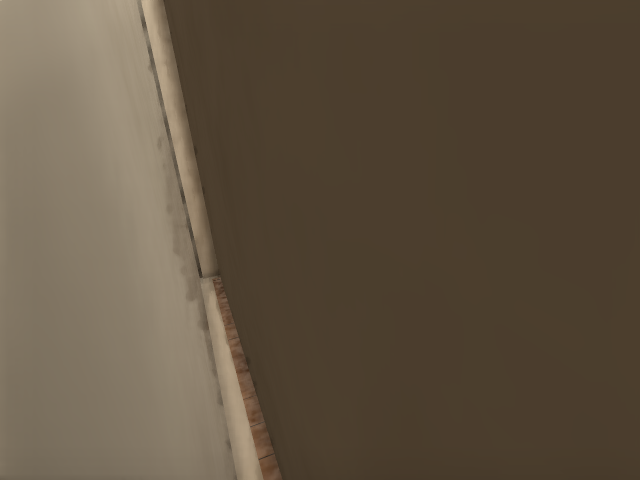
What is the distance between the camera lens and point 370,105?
0.169 m

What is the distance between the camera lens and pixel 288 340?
0.497 m

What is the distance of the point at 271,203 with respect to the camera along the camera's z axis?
0.417 m

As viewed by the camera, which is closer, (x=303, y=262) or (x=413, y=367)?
(x=413, y=367)

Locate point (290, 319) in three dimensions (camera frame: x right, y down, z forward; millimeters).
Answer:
(-36, 96, 453)

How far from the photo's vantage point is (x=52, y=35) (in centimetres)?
14.1

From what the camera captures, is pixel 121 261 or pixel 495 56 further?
pixel 121 261

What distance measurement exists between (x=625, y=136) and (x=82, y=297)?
14.2cm

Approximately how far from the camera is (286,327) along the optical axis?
19.33 inches

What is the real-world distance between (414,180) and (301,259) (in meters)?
0.206

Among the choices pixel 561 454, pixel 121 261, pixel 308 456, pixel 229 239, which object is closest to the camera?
pixel 561 454

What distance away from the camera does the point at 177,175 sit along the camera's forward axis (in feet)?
6.843

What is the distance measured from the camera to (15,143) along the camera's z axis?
0.088m

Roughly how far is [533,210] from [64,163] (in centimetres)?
14.3

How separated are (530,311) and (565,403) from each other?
2.6cm

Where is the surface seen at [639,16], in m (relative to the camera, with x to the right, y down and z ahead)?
(0.059, -0.042, 0.070)

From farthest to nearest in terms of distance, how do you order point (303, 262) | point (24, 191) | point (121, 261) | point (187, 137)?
point (187, 137) > point (303, 262) > point (121, 261) > point (24, 191)

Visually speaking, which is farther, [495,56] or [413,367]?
[413,367]

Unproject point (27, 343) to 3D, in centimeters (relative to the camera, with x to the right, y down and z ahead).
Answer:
(-5.7, 2.0, 7.3)

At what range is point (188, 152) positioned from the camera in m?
2.050

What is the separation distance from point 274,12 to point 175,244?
43.8cm

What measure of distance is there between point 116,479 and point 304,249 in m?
0.233

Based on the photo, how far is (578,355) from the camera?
3.79 inches
